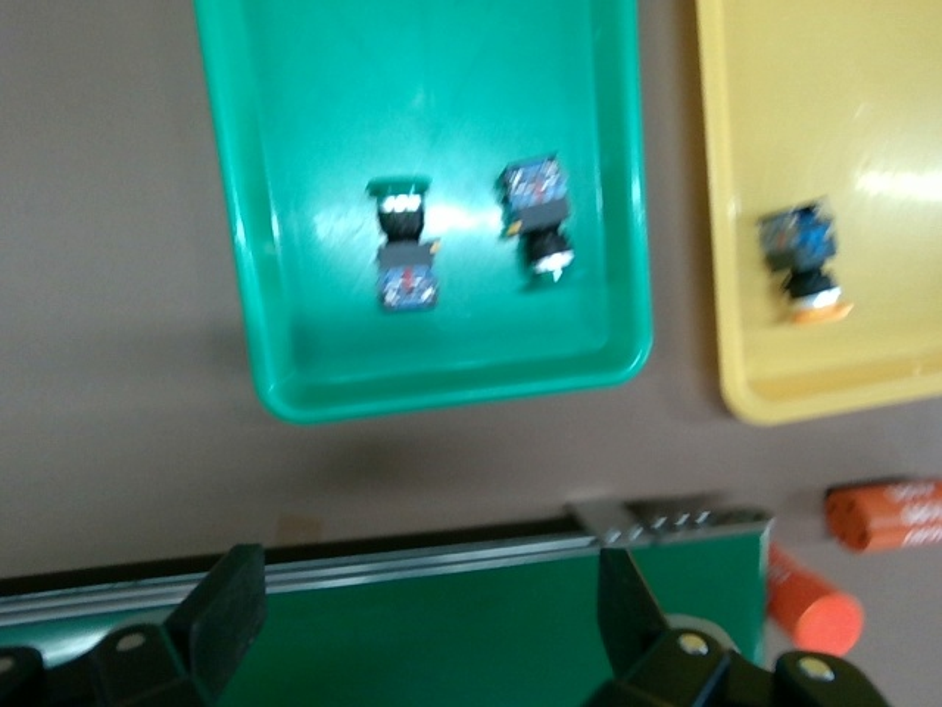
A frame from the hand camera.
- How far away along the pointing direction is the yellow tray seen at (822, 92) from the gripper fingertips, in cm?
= 24.5
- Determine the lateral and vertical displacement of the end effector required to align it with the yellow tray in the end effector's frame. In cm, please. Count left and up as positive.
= [-25.0, 21.3]
